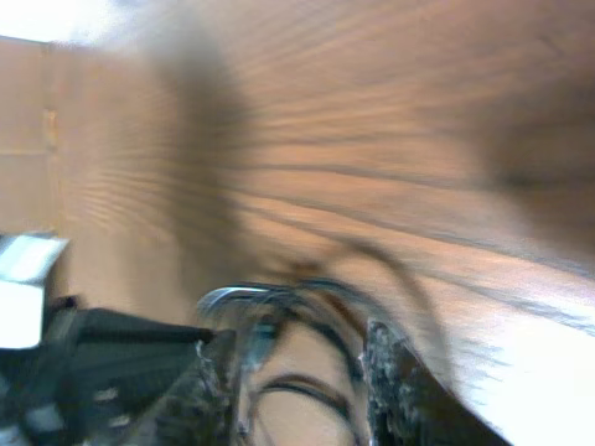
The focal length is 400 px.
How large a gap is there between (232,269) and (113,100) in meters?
0.27

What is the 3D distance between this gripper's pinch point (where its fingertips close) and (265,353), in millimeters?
136

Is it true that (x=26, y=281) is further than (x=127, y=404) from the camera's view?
No

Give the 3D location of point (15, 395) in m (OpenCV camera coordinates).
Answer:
(-0.136, 0.083, 0.190)

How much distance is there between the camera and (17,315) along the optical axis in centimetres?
17.9

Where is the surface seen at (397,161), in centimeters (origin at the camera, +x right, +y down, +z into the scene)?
(3.5, -2.1, 14.0)

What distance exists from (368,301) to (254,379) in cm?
11.4

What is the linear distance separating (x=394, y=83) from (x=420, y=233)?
52 mm

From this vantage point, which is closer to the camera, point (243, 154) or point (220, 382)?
point (220, 382)

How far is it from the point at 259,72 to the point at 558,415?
0.589 feet

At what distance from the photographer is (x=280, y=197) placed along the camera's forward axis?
197 millimetres

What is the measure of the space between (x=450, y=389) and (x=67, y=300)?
23.1cm

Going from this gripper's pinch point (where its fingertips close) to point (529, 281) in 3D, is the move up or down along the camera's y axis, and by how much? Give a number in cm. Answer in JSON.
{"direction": "up", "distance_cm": 1.8}

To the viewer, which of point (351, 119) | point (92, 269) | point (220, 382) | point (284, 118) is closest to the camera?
point (220, 382)

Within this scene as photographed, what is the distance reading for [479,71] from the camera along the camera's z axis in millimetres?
114

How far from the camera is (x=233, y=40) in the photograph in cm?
21.6

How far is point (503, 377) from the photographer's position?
11.9cm

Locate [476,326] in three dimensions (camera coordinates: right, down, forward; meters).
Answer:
(0.055, 0.032, 0.124)

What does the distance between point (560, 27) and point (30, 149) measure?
93.0cm

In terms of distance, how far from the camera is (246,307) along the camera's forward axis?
0.24 meters

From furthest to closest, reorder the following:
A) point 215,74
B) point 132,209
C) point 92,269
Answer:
point 92,269
point 132,209
point 215,74

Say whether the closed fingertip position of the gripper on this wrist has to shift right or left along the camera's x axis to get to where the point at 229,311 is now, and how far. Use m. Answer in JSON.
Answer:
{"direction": "left", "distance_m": 0.041}

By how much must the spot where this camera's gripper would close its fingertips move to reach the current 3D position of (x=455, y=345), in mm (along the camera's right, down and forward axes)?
(52, 5, 36)

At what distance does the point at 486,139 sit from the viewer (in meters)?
0.12

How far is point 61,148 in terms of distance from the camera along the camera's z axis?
68.4 centimetres

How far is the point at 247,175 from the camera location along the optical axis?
219mm

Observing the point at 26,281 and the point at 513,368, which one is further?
the point at 26,281
